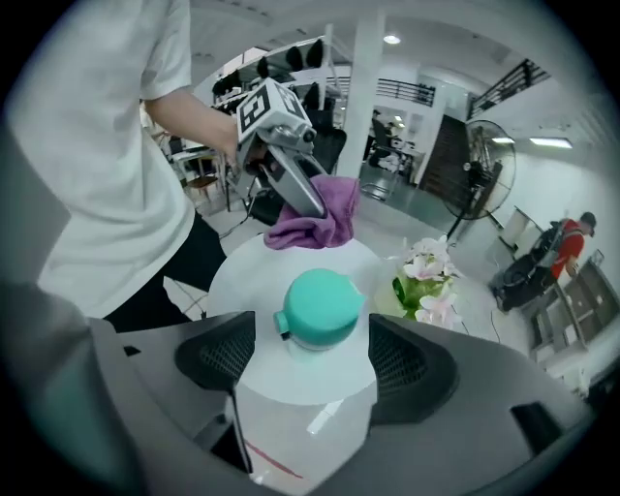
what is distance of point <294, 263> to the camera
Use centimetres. 42.6 centimetres
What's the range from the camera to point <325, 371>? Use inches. 9.3 inches
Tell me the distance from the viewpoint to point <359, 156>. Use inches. 64.3 inches
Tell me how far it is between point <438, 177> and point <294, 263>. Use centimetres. 393.7 centimetres
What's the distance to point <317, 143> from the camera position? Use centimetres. 105.9 centimetres
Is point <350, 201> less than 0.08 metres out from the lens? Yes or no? no
